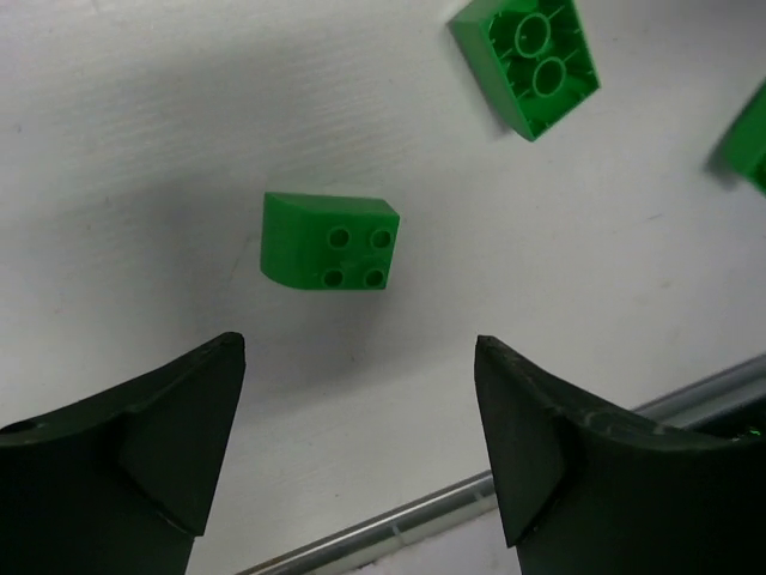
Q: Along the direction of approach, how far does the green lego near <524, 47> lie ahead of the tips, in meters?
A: 0.082 m
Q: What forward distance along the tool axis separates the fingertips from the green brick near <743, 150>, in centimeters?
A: 11.1 cm
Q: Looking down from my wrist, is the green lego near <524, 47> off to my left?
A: no
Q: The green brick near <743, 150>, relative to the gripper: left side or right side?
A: right
